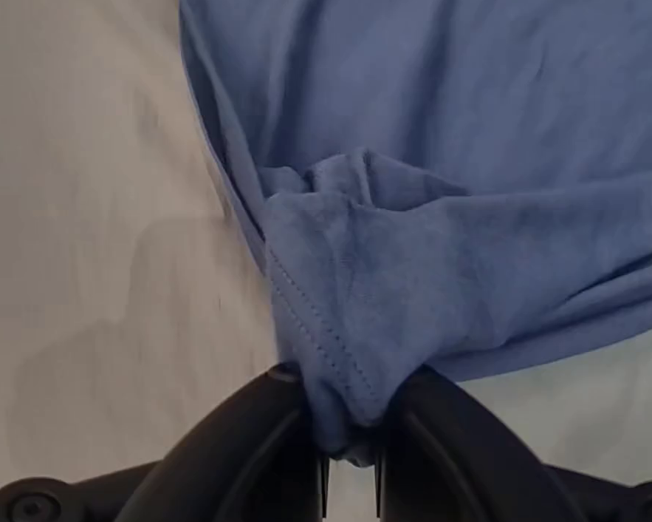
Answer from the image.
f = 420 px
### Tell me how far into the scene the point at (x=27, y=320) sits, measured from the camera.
0.143 m

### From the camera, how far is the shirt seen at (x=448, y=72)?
0.198 m

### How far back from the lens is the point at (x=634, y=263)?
0.191 m

